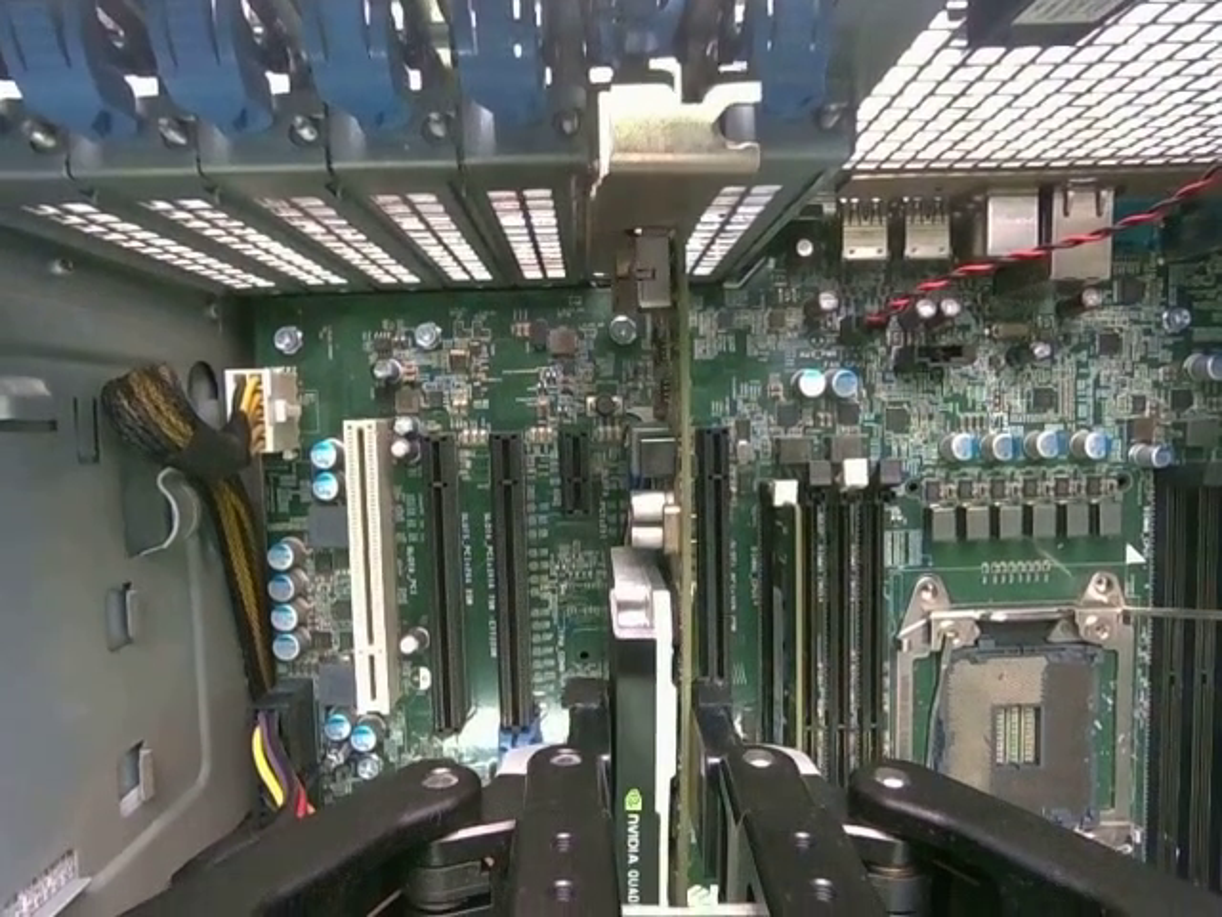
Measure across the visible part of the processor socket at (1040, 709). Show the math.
Real size ≈ 7.7 cm
Edges: (894, 713), (1133, 708)
Size in the image = √((1133 − 894)² + (713 − 708)²) = 239 px
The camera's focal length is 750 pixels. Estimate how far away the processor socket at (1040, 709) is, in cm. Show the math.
Depth = focal length × real size ÷ size in the image = 750 × 7.7 ÷ 239 = 24.2 cm
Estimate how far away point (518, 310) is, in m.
0.226
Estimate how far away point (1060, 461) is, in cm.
23.2
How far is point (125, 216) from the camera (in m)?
0.137
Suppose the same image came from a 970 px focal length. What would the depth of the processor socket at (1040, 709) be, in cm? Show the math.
Depth = focal length × real size ÷ size in the image = 970 × 7.7 ÷ 239 = 31.3 cm
